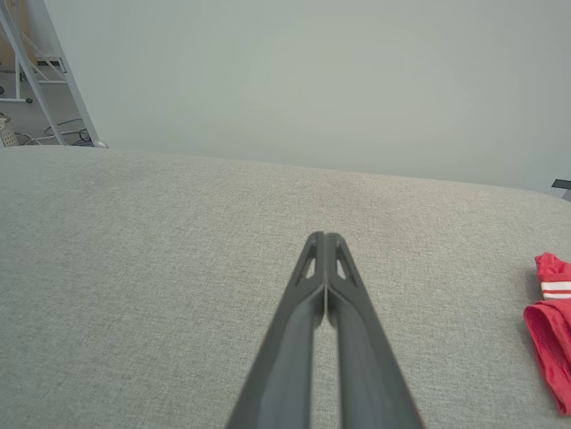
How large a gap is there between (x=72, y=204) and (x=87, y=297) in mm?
166

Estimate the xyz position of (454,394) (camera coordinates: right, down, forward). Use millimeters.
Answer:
(118, 127, 193)

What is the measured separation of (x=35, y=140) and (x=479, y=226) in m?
1.93

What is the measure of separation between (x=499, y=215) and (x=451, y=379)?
0.25 meters

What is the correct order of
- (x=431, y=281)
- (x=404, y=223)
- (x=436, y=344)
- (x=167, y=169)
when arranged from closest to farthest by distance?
(x=436, y=344)
(x=431, y=281)
(x=404, y=223)
(x=167, y=169)

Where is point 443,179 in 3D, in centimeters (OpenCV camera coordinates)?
(35.3, -7.9, 62.3)

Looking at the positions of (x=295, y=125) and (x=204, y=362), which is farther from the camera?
(x=295, y=125)

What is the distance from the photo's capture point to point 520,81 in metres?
0.47

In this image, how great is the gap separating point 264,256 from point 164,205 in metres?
0.16

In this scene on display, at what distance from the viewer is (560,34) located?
41.9cm

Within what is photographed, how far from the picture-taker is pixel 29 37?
238.9 cm

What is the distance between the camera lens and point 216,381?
8.33 inches

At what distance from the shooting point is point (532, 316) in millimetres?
216

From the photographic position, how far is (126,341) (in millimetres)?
238

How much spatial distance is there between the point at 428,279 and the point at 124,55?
0.75m

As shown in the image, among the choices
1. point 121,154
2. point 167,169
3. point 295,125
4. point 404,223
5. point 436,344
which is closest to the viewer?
point 436,344

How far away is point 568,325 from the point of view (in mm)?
197

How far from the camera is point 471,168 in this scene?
592 millimetres

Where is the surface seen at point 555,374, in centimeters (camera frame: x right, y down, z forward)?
(19.7, 11.7, 18.9)

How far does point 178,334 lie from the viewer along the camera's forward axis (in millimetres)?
240

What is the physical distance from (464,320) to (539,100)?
1.642 ft

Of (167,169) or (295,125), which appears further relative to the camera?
(295,125)

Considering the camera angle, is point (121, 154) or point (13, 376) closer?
point (13, 376)
